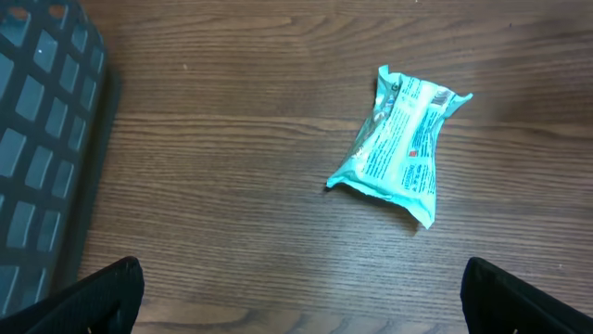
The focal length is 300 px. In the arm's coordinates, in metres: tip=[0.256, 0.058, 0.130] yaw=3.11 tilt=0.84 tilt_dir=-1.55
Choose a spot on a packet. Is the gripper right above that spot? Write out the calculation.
Packet: pixel (402, 144)
Going straight down, the gripper lands at: (308, 282)
Error right in the picture ≈ 0.072 m
Error up in the picture ≈ 0.097 m
Picture right, in the arm's axes = (cos(yaw), sin(yaw)) = (cos(3.11), sin(3.11)) = (-1.000, 0.032)
Picture up, in the arm's axes = (-sin(yaw), cos(yaw)) = (-0.032, -1.000)
Move = error right × picture right + error up × picture up = 0.072 × (-1.000, 0.032) + 0.097 × (-0.032, -1.000) = (-0.075, -0.095) m
Target = tip + move = (0.256, 0.058) + (-0.075, -0.095) = (0.181, -0.037) m
Length of the move = √((-0.075)² + (-0.095)²) = 0.121 m
Lined up (within 0.02 m)? 0.121 ≥ 0.02, so no
